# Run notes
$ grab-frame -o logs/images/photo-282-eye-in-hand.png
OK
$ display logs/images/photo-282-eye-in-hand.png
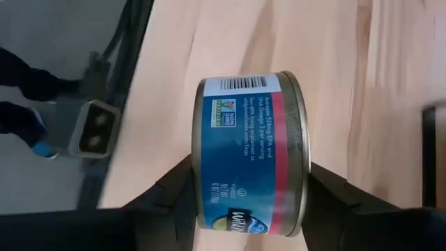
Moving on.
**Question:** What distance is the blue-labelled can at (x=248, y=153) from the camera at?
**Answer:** From where the picture was taken, the blue-labelled can at (x=248, y=153) is about 85 millimeters away.

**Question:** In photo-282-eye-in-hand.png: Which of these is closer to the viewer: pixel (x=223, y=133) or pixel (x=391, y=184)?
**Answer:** Checking pixel (x=223, y=133) against pixel (x=391, y=184), the one with less depth is pixel (x=223, y=133).

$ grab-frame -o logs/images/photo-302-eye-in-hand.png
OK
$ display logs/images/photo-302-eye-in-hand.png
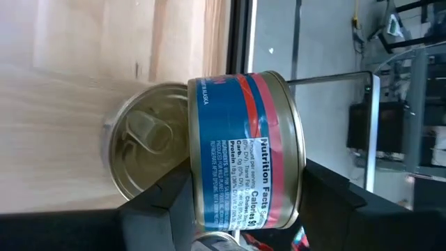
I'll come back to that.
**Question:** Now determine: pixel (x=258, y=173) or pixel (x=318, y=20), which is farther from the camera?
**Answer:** Seen from the camera, of pixel (x=258, y=173) and pixel (x=318, y=20) the further one is pixel (x=318, y=20).

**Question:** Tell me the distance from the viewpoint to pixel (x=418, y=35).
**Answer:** The camera is separated from pixel (x=418, y=35) by 2831 millimeters.

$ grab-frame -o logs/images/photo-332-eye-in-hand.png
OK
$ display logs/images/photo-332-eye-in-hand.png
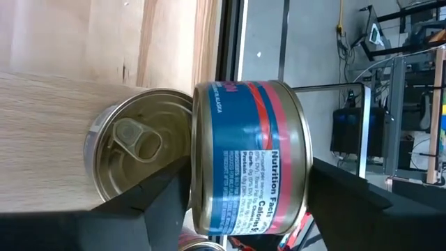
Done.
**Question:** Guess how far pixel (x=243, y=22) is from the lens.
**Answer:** The photo places pixel (x=243, y=22) at a depth of 305 millimeters.

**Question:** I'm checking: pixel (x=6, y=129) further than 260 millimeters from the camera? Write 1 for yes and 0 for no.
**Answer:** 0

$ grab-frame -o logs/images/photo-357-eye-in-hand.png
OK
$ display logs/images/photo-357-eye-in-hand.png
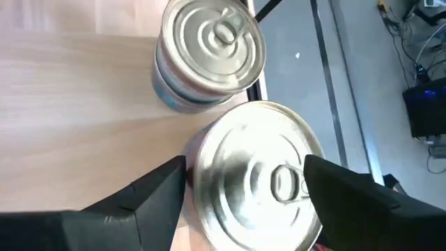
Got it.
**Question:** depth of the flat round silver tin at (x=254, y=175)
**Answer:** Along the camera's viewing axis, the flat round silver tin at (x=254, y=175) is 126 millimeters out.

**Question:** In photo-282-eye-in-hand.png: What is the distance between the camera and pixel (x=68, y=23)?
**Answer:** Pixel (x=68, y=23) is at a depth of 236 millimeters.

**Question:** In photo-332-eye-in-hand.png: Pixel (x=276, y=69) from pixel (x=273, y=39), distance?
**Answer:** Between pixel (x=276, y=69) and pixel (x=273, y=39), the distance is 216 millimeters.

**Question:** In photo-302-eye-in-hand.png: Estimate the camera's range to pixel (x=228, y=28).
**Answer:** Pixel (x=228, y=28) lies at roughly 284 millimeters from the camera.

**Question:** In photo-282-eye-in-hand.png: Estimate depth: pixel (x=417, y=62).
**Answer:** The photo places pixel (x=417, y=62) at a depth of 223 millimeters.

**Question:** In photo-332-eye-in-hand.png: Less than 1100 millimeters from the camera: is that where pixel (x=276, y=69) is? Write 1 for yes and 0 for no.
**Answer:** 0

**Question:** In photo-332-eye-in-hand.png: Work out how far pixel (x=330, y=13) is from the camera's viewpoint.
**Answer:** Pixel (x=330, y=13) lies at roughly 2283 millimeters from the camera.

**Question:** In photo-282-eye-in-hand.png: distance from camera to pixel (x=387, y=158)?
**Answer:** The z-distance from the camera to pixel (x=387, y=158) is 209 millimeters.

